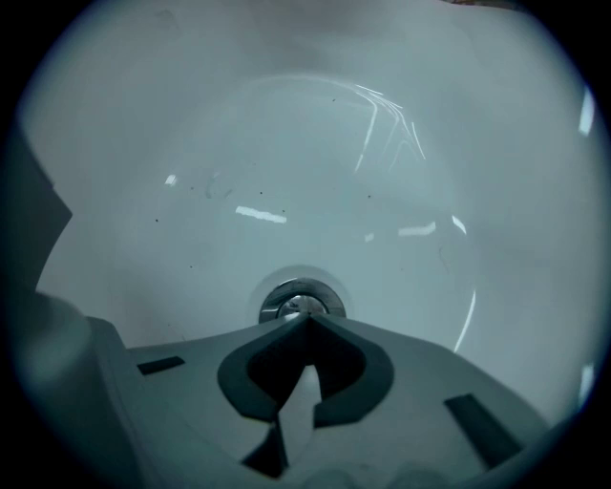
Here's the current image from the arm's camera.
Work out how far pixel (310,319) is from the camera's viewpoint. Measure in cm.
9.7 cm, roughly.
